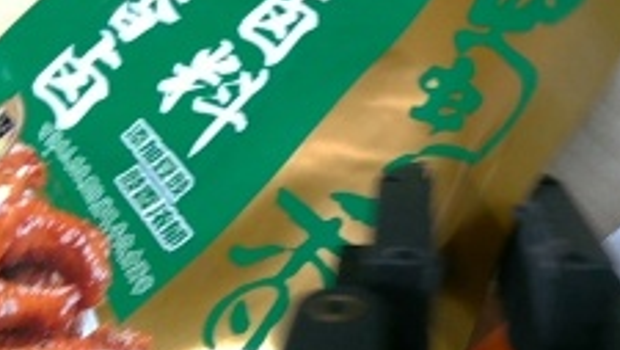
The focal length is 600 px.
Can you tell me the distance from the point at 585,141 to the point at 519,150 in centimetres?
5.3

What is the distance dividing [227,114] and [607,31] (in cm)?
8.4

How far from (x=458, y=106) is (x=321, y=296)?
38 millimetres

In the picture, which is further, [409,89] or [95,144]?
[95,144]

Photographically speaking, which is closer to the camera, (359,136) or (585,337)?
(585,337)

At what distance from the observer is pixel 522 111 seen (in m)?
0.086

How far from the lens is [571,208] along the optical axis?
0.080 m

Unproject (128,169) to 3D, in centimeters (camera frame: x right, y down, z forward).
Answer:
(-4.1, -0.1, 14.7)

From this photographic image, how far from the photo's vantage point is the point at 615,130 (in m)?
0.125

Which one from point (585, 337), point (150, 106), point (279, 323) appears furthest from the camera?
point (150, 106)

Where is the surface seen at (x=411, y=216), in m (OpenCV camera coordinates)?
(0.014, 0.006, 0.081)

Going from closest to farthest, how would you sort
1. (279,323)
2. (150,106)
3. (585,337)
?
(585,337) → (279,323) → (150,106)

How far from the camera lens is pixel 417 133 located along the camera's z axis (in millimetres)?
93

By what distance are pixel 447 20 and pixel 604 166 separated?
0.185ft

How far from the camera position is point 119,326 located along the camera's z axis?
13.0 centimetres

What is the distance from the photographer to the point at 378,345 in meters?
0.064

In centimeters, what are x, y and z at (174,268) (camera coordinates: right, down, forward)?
(-2.7, 1.9, 13.1)

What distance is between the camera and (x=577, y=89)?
0.083m

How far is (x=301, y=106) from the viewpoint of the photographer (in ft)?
0.395

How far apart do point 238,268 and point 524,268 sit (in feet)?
0.213

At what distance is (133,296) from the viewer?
132 millimetres

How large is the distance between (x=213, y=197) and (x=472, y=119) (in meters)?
0.064

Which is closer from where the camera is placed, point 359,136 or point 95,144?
point 359,136
